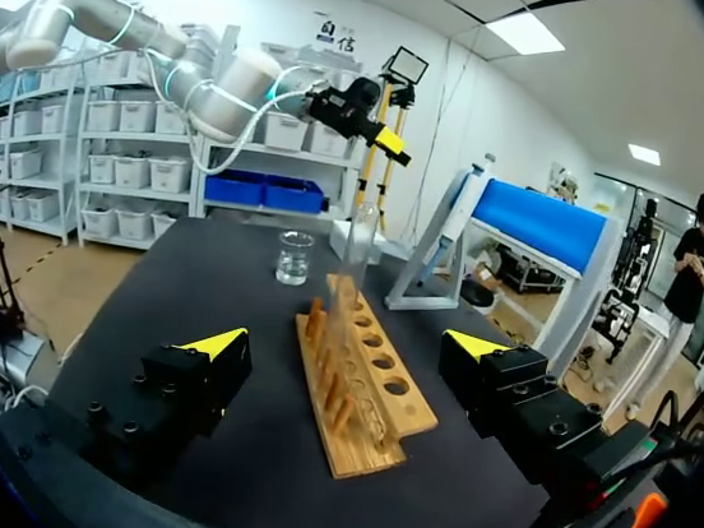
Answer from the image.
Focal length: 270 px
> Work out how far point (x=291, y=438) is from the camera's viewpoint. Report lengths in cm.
21.4 centimeters
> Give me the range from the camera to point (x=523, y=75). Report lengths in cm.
218.2 centimeters
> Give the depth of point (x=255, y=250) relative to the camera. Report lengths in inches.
23.0 inches
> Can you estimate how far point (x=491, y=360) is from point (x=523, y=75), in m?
3.735 meters
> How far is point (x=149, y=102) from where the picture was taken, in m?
1.242 meters
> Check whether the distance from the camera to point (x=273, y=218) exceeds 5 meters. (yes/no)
no
